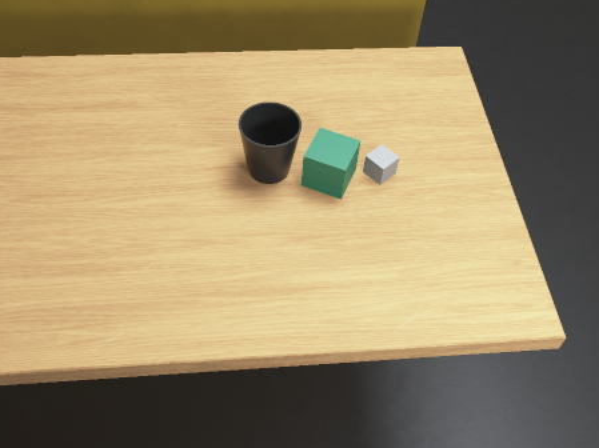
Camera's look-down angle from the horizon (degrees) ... 53
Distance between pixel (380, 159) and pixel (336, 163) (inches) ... 2.9
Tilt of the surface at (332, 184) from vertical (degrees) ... 0
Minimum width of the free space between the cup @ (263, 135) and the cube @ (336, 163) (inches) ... 0.6
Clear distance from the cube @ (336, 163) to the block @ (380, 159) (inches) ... 0.4
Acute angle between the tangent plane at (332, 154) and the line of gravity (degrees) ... 90
